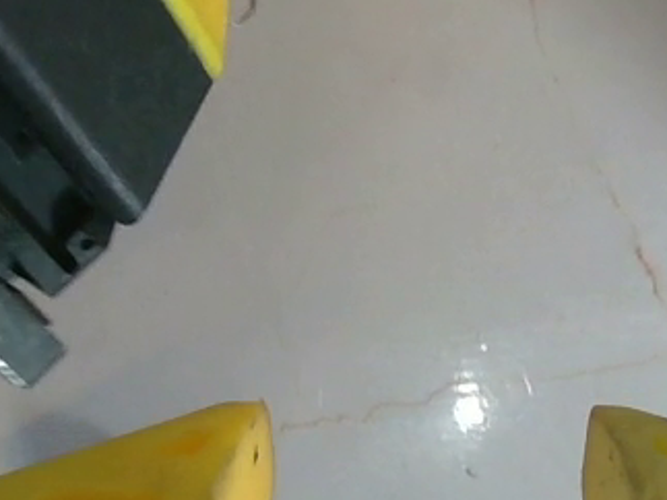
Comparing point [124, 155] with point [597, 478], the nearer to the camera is point [597, 478].
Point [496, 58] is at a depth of 8.2 in.
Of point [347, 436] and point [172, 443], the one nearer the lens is point [172, 443].
